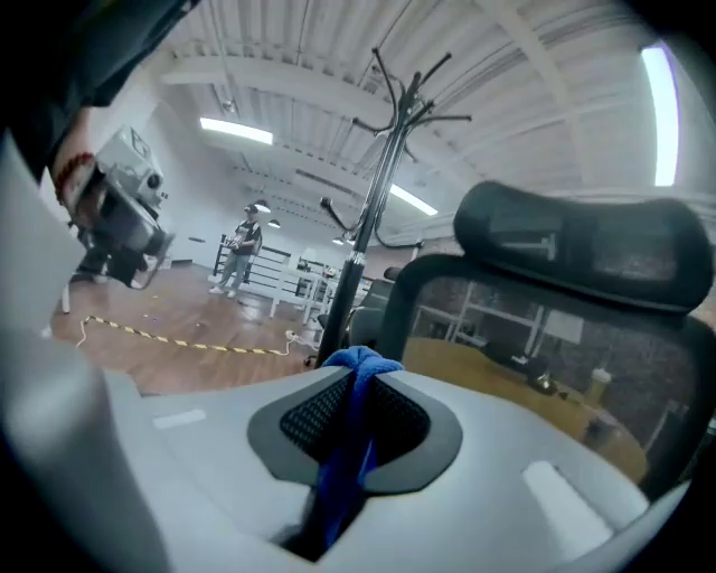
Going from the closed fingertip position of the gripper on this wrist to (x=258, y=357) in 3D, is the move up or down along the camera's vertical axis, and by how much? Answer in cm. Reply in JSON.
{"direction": "down", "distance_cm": 63.3}

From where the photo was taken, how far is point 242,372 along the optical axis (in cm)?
106.7

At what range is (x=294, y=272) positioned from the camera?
2.465m

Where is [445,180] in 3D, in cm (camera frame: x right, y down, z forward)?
(145.2, -173.2, 244.3)

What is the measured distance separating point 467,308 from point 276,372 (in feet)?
5.027

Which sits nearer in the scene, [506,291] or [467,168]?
[506,291]

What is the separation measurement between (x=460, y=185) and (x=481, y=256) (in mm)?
2695

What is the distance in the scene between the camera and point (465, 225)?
0.217 metres

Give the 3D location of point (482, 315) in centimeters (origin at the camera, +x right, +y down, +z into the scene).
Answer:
(15.7, 4.2, 18.8)

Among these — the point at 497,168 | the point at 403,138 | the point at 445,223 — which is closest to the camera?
the point at 403,138

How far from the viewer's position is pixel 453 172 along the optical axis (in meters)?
1.919

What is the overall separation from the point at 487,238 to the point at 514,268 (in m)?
0.054

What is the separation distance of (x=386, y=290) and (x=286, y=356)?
4.115 feet

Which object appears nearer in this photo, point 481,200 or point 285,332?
point 481,200

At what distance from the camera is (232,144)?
7.921ft

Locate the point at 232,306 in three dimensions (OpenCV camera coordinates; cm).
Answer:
(-187.6, 34.5, 211.8)

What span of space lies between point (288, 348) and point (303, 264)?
1468 mm

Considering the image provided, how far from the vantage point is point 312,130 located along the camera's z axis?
2188mm

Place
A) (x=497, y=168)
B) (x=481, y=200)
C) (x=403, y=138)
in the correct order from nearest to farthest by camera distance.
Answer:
(x=481, y=200)
(x=403, y=138)
(x=497, y=168)

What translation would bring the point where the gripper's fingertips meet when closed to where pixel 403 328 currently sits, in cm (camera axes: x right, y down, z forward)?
(7.2, 1.7, 14.2)

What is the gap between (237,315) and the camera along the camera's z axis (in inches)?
76.48

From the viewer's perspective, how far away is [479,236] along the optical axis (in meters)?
0.206

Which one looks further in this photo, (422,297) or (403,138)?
(403,138)

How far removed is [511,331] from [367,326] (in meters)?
0.755

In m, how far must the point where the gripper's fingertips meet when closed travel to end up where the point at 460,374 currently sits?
0.161

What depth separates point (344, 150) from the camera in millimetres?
2588

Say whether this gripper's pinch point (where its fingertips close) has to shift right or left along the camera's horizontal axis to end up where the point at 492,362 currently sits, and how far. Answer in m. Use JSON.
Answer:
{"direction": "right", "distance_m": 0.165}
